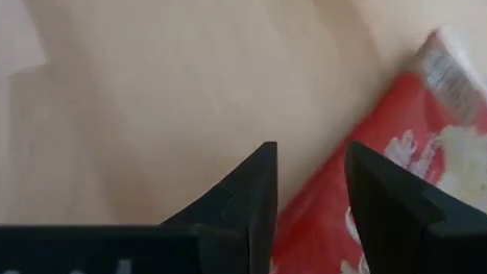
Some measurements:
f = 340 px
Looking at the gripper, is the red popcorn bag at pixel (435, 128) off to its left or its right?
right
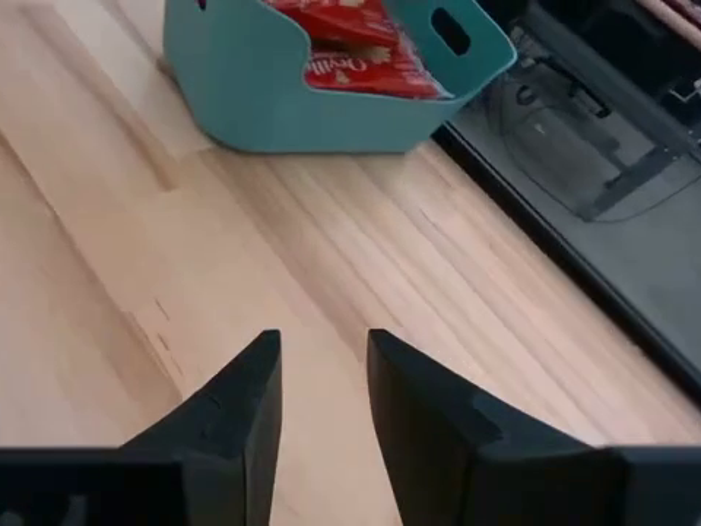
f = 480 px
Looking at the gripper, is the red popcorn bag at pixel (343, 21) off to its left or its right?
right
